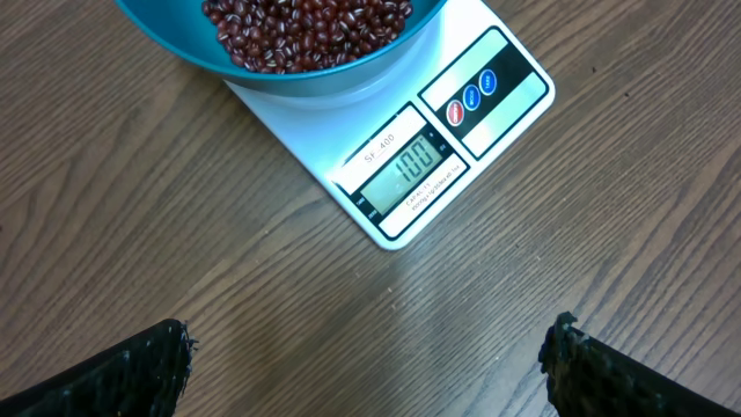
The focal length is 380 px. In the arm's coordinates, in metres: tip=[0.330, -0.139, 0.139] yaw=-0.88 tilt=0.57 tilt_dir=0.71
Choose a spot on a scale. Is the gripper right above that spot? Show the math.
Scale: at (395, 140)
Spot straight below the gripper: (372, 288)
Error right in the picture ≈ 0.012 m
Error up in the picture ≈ 0.090 m
Picture right, in the arm's axes = (cos(yaw), sin(yaw)) = (cos(-0.88), sin(-0.88)) = (0.637, -0.771)
Picture up, in the arm's axes = (-sin(yaw), cos(yaw)) = (0.771, 0.637)
Move = error right · picture right + error up · picture up = 0.012 · (0.637, -0.771) + 0.090 · (0.771, 0.637) = (0.077, 0.048) m
New position = tip + move = (0.330, -0.139) + (0.077, 0.048) = (0.407, -0.091) m
Distance to move = √(0.077² + 0.048²) = 0.091 m
Lined up (within 0.02 m)? 0.091 ≥ 0.02, so no
